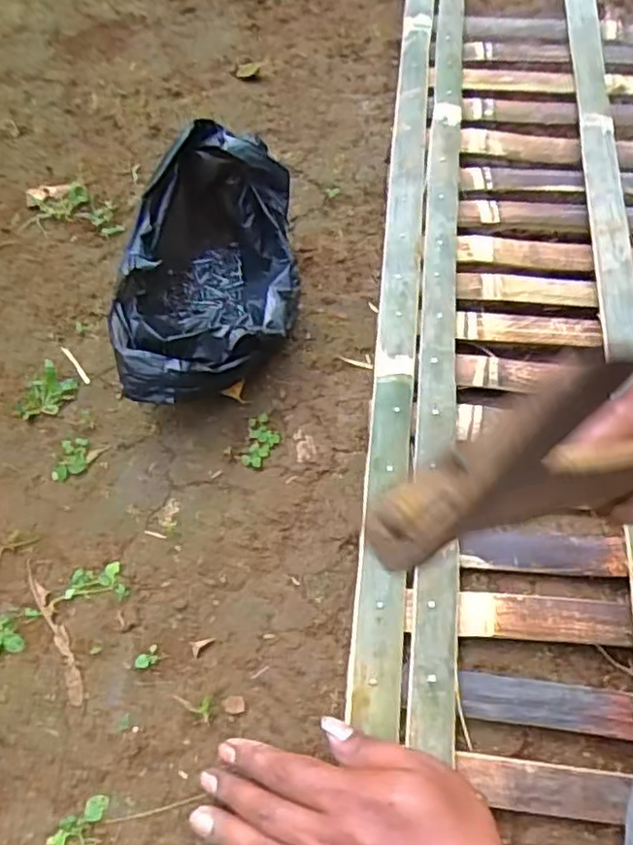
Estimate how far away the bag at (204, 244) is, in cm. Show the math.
Opposite edges: (215, 121), (147, 404)
Actual size ≈ 23.1 cm
Size in pixels = sqrt((215 - 147)^2 + (404 - 121)^2) = 291 px
Focal length ≈ 640 px
Distance from the camera = focal length * actual size / size in pixels = 640 * 23.1 / 291 = 50.8 cm
